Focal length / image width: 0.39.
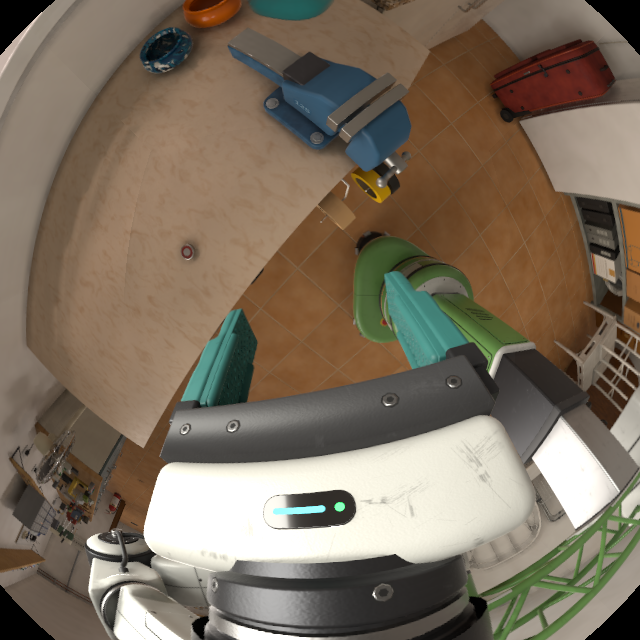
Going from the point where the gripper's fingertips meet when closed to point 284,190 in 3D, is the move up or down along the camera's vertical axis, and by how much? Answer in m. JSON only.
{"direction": "up", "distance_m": 0.234}

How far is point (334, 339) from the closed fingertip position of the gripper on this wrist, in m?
1.38

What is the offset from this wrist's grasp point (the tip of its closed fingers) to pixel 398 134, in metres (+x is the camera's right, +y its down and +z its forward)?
(0.114, -0.258, 0.122)

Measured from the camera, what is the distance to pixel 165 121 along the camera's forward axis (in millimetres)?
328

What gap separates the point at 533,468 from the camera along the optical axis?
1232 millimetres

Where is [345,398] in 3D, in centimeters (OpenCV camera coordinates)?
(0.7, 2.1, 6.3)

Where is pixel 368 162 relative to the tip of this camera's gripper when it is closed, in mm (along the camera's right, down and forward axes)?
(79, -244, 185)

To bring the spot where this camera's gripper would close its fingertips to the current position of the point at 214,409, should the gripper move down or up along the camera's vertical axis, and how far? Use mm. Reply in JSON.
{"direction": "down", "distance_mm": 34}

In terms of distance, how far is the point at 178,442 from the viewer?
60mm

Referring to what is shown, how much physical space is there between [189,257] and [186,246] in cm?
2.4

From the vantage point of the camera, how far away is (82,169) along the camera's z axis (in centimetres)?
33.1

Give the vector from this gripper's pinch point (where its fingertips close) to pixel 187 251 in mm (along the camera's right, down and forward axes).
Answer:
(-265, -132, 290)

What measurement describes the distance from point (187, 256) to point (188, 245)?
2.3 cm

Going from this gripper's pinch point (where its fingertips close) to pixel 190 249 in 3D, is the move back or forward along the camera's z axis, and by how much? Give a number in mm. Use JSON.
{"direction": "forward", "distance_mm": 289}

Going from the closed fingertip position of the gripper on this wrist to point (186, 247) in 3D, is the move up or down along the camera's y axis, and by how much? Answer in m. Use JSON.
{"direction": "up", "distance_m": 0.140}

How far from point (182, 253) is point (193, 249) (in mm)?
27

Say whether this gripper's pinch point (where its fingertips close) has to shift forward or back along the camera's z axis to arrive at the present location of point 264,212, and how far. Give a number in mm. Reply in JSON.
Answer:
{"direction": "forward", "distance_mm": 281}

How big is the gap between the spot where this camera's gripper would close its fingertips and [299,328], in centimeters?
133.8

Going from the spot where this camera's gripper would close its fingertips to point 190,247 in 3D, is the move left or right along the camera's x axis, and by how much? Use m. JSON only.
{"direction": "left", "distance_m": 0.257}

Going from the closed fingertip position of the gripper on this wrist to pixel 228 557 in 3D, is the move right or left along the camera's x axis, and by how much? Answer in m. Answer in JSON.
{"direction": "left", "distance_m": 0.017}
